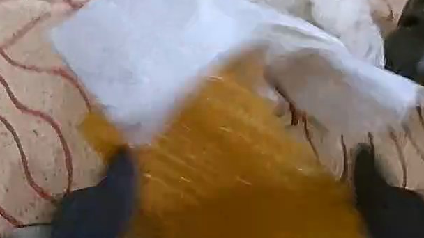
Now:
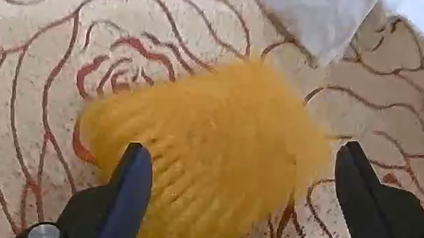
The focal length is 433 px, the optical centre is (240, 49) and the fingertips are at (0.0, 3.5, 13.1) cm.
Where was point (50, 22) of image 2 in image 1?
out of view
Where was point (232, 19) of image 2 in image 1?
[54, 147]
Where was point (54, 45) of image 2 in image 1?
out of view
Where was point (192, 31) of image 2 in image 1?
[2, 169]
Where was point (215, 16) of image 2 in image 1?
[33, 144]
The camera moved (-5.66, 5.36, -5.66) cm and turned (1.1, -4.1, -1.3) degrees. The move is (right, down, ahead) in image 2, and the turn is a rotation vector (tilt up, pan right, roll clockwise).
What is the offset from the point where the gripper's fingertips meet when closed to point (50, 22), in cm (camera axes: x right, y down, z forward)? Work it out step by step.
Match in image 1: out of view, so can't triangulate
Depth ≈ 18.5 cm
Right of the camera ≈ -8.7 cm
Down from the camera ≈ -1.2 cm
Offset = (right, down, depth) − fingertips = (-8.7, -1.2, 18.5) − (0.0, 3.5, 13.1) = (-8.7, -4.7, 5.4) cm
Between the fingers? no
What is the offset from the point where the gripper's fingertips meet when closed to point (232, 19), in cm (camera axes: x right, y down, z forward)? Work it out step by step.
Match in image 1: (54, 147)
Lens distortion: too large to triangulate
Depth ≈ 21.1 cm
Right of the camera = (x − centre x) × depth / focal length = (232 − 240) × 21.1 / 433 = -0.4 cm
Down from the camera = (y − centre y) × depth / focal length = (19 − 49) × 21.1 / 433 = -1.5 cm
Offset = (right, down, depth) − fingertips = (-0.4, -1.5, 21.1) − (0.0, 3.5, 13.1) = (-0.4, -5.0, 8.0) cm
Between the fingers? no
